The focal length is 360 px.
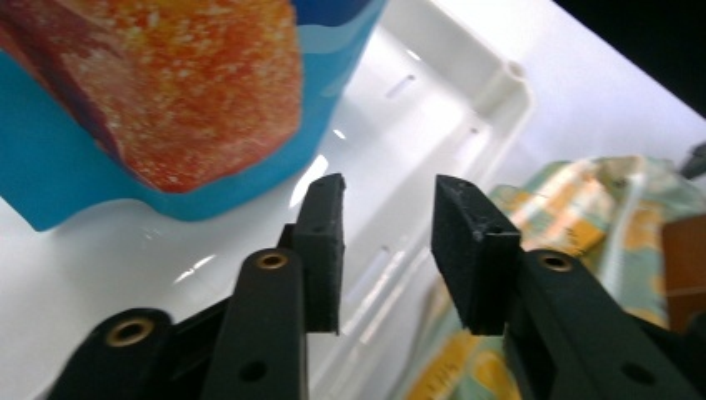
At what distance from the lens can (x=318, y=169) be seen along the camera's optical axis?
186 millimetres

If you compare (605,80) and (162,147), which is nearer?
(162,147)

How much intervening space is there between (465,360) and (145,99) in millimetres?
128

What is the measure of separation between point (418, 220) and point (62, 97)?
0.153 metres

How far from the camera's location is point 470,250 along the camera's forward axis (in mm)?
80

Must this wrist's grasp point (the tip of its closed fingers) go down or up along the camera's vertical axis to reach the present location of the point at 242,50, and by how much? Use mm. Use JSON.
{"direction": "up", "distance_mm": 40}

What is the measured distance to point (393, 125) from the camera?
217mm

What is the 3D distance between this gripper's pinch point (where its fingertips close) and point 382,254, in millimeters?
69

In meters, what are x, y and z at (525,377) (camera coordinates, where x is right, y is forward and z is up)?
(0.033, 0.069, -0.034)

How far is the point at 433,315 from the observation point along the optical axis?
0.552ft

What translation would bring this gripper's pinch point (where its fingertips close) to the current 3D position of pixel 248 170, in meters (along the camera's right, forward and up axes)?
(-0.050, 0.029, 0.013)

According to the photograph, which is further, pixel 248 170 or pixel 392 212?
pixel 392 212

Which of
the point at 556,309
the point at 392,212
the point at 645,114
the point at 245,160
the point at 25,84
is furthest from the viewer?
the point at 645,114

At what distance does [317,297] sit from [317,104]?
0.083 metres

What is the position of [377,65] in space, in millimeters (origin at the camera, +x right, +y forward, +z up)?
(16, 237, 88)

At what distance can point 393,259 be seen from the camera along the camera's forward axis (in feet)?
0.583

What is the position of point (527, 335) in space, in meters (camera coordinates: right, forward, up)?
(0.036, 0.074, -0.028)

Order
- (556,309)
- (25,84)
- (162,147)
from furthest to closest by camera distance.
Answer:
(162,147), (25,84), (556,309)

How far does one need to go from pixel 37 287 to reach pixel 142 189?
0.153ft

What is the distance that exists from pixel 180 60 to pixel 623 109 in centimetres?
38.3

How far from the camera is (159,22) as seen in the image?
0.243 feet

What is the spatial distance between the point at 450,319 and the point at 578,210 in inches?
3.65

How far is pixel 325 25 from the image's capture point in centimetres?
10.7

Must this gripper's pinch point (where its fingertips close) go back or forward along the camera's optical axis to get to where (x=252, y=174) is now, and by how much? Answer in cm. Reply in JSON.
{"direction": "forward", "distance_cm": 3.3}

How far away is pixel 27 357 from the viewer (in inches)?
4.51

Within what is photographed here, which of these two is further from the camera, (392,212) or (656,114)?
(656,114)

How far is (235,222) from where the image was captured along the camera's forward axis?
0.158 m
